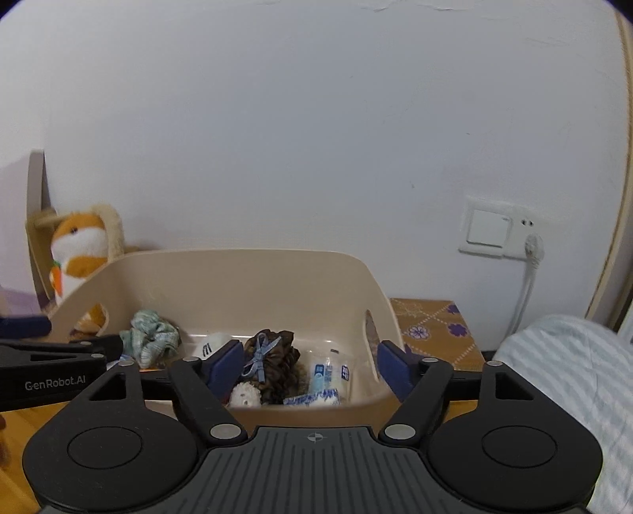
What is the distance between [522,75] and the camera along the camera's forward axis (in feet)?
0.918

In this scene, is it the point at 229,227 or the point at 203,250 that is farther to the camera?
the point at 229,227

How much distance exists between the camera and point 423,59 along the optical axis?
0.983ft

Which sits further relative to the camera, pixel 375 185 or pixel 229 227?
pixel 229 227

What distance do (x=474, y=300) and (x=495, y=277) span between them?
0.054m

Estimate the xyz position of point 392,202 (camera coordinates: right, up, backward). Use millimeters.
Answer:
(111, 107, -401)

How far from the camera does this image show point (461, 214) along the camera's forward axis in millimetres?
397

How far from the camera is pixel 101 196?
0.422m

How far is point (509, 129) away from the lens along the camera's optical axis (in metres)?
0.326

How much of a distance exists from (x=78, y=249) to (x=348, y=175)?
38.1 cm

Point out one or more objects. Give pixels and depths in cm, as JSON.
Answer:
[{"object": "brown scrunchie", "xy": [269, 364], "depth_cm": 25.8}]

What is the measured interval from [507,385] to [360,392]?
0.203 meters

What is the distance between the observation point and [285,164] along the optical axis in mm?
389

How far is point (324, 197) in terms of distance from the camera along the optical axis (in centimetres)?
40.7

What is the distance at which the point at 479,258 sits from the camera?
0.426 m

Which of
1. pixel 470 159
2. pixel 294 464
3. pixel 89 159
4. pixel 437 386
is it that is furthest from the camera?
pixel 89 159

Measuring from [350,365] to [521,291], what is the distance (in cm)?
37.9

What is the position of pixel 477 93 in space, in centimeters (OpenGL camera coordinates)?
(23.1, 26.1, -31.0)
